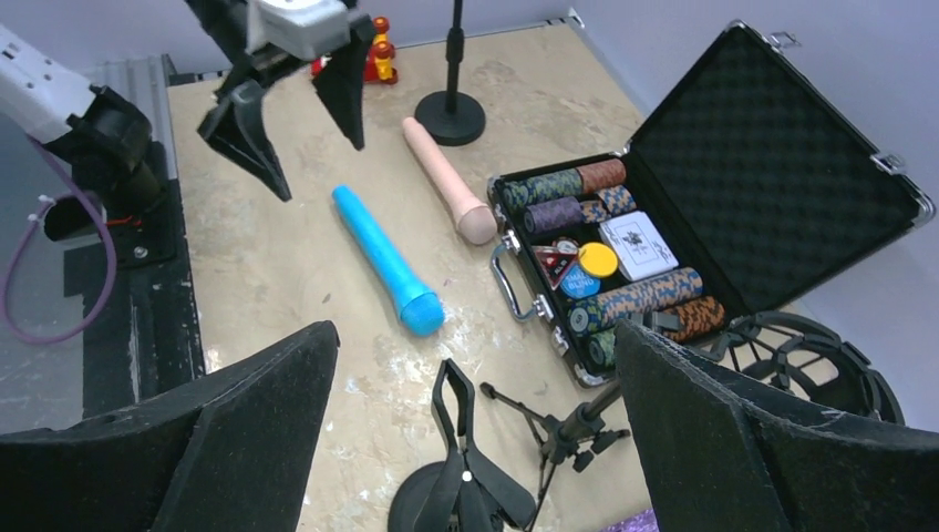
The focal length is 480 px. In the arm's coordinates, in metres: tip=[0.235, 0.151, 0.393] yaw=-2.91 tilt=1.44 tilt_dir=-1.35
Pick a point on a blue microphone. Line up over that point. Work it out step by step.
Blue microphone: at (419, 307)
Where the gripper would land: (456, 431)
Gap right in the picture ≈ -0.029 m
Gap up in the picture ≈ 0.210 m
Picture right, in the arm's axes = (cos(yaw), sin(yaw)) = (cos(-2.91), sin(-2.91)) = (-0.973, -0.230)
Picture up, in the arm's axes = (-sin(yaw), cos(yaw)) = (0.230, -0.973)
Move = gap right × picture right + gap up × picture up = -0.029 × (-0.973, -0.230) + 0.210 × (0.230, -0.973) = (0.077, -0.198) m
Target = tip + move = (0.235, 0.151) + (0.077, -0.198) = (0.312, -0.047) m
Length of the move = √(0.077² + (-0.198)²) = 0.212 m
Lined up before moving (within 0.02 m)? 0.212 ≥ 0.02, so no
